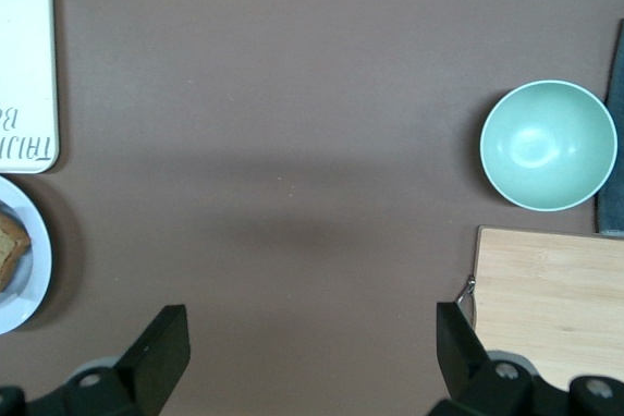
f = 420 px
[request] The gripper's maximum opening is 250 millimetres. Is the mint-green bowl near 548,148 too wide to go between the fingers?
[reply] No.
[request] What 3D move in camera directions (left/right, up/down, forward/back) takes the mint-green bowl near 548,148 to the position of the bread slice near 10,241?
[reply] 638 millimetres left / 114 millimetres down / 54 millimetres forward.
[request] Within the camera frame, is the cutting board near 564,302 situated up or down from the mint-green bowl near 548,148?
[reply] Down.
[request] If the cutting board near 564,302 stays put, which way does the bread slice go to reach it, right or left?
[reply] Right.
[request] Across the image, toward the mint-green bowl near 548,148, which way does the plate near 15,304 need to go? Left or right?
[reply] Right.
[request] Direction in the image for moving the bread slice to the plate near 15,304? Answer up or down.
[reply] Down.
